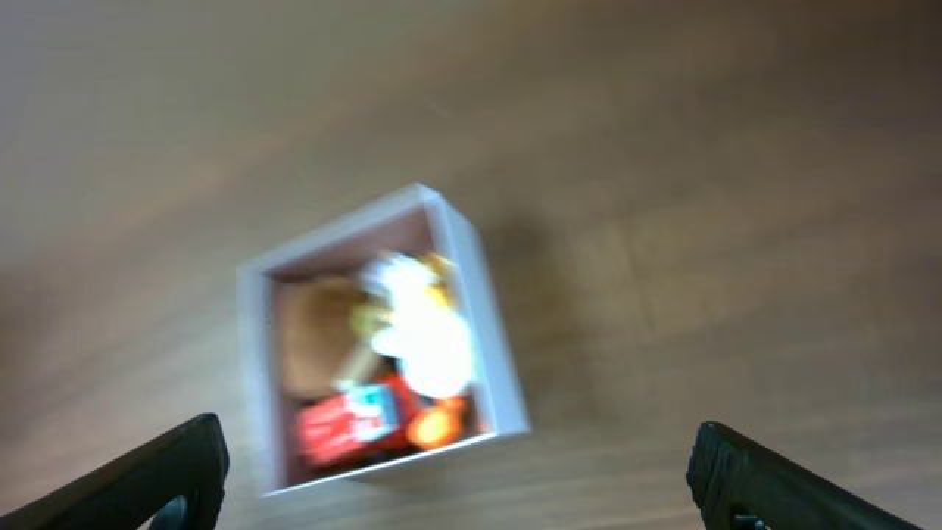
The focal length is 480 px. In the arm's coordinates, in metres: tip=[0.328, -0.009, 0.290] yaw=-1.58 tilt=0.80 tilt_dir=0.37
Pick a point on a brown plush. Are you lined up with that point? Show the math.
Brown plush: pixel (318, 302)
Where the gripper would land, going straight down: (609, 418)
Gap right in the image ≈ -0.223 m
Gap up in the image ≈ 0.092 m
Image right, in the arm's axes = (cos(yaw), sin(yaw)) = (cos(-1.58), sin(-1.58)) = (-0.009, -1.000)
Image up, in the arm's axes = (-sin(yaw), cos(yaw)) = (1.000, -0.009)
Move = gap right × image right + gap up × image up = -0.223 × (-0.009, -1.000) + 0.092 × (1.000, -0.009) = (0.094, 0.222) m
Goal = tip + move = (0.328, -0.009) + (0.094, 0.222) = (0.422, 0.213) m
Distance to move = √(0.094² + 0.222²) = 0.241 m
Lined up (within 0.02 m)? 0.241 ≥ 0.02, so no
